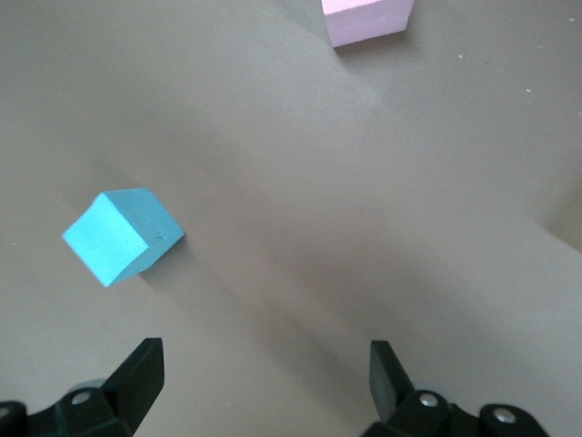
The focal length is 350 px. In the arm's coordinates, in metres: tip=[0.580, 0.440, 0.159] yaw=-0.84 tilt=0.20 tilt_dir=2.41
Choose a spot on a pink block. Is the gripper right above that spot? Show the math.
Pink block: pixel (364, 17)
Going straight down, the gripper lands at: (316, 259)
Offset right in the image: about 0.042 m
Offset up in the image: about 0.191 m
Image right, in the arm's axes = (cos(yaw), sin(yaw)) = (cos(-0.84), sin(-0.84)) = (0.667, -0.745)
Image up, in the arm's axes = (-sin(yaw), cos(yaw)) = (0.745, 0.667)
Move = offset right * image right + offset up * image up = 0.042 * (0.667, -0.745) + 0.191 * (0.745, 0.667) = (0.170, 0.096) m
Target = tip + move = (0.580, 0.440) + (0.170, 0.096) = (0.750, 0.536) m
Distance to move = sqrt(0.170^2 + 0.096^2) = 0.195 m
Lined up (within 0.02 m)? 0.195 >= 0.02, so no
